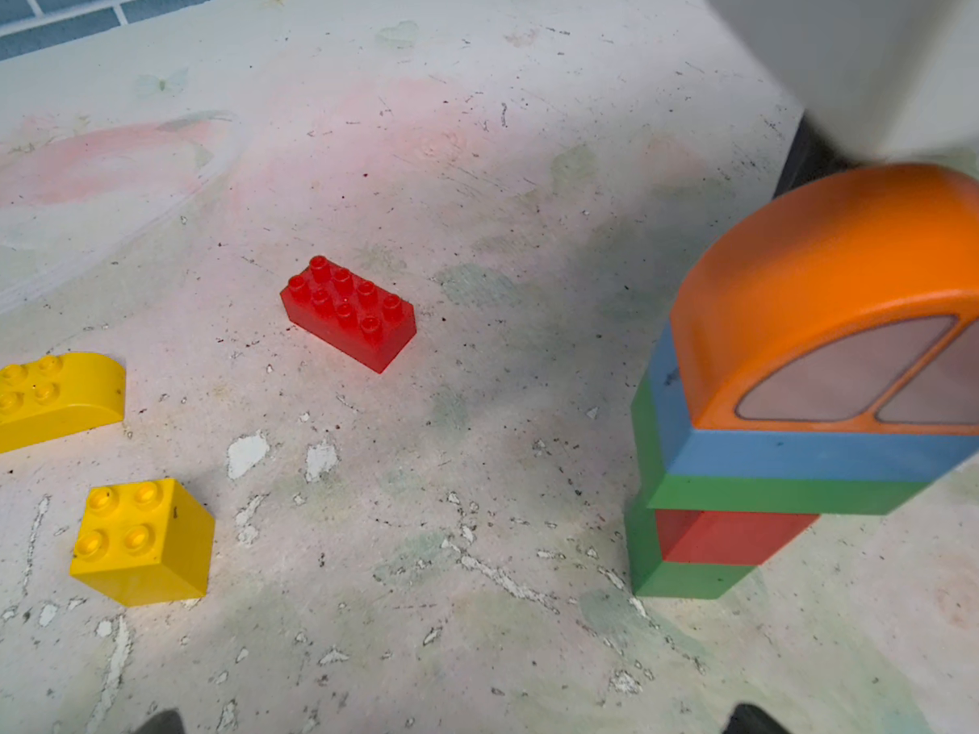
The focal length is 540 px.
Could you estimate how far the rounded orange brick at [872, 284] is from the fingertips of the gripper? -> 98 mm.
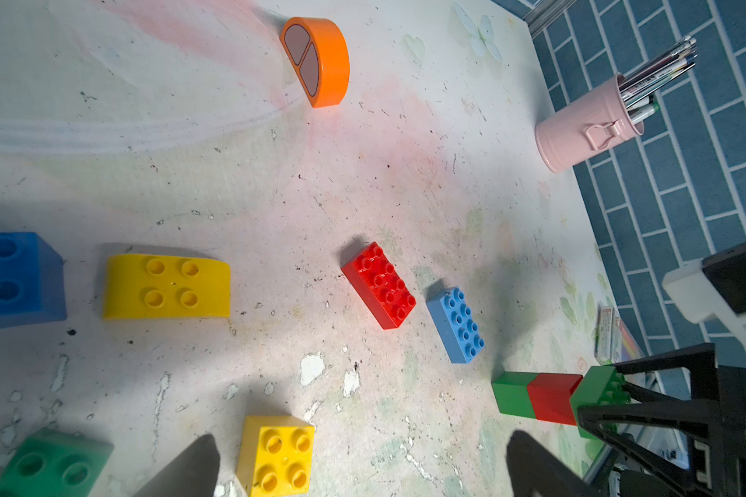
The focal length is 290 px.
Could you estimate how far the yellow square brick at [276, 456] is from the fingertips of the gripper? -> 84 mm.
